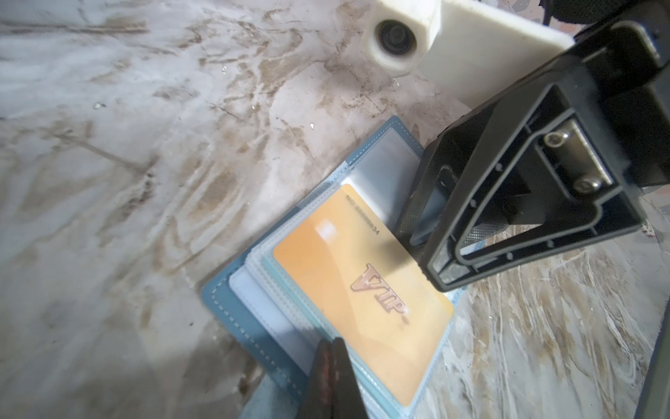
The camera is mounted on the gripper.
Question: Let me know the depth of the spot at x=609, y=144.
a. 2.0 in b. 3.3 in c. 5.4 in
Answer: b. 3.3 in

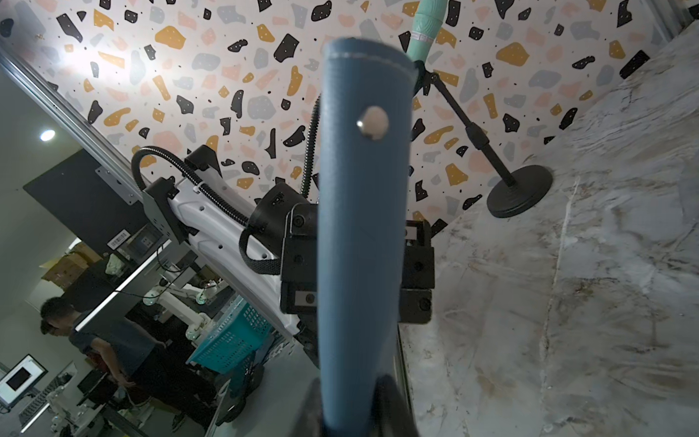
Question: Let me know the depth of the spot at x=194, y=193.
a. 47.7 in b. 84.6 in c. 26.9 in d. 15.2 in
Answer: d. 15.2 in

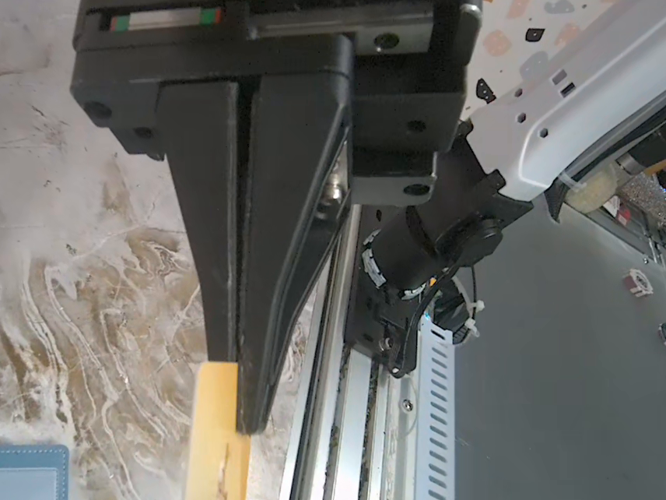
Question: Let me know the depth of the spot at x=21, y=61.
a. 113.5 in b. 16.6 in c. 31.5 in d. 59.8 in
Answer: b. 16.6 in

